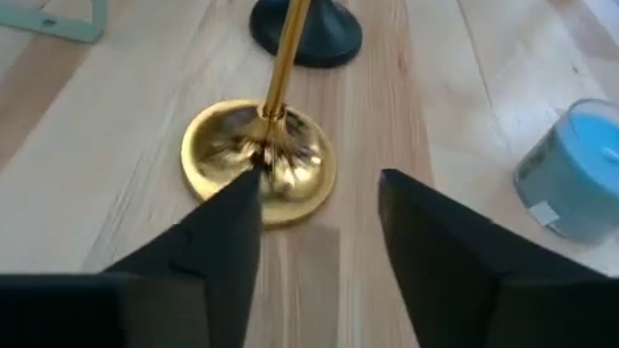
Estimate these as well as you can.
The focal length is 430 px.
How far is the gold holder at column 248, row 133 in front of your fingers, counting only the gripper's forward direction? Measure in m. Approximately 0.071 m.
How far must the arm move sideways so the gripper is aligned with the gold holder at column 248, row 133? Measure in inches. 1.0 in left.
